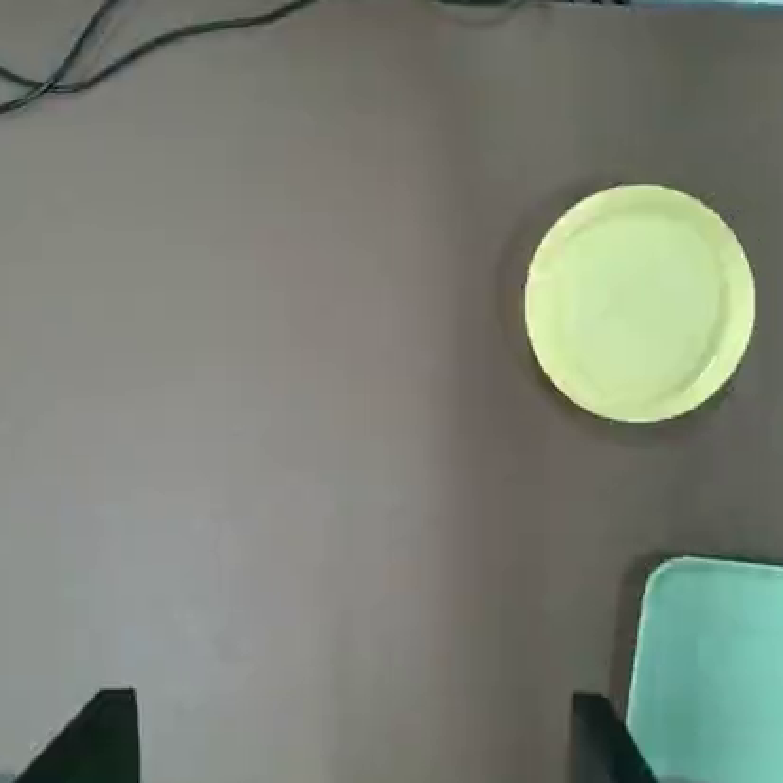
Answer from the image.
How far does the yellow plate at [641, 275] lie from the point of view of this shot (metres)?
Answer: 0.591
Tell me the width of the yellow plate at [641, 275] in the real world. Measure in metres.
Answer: 0.185
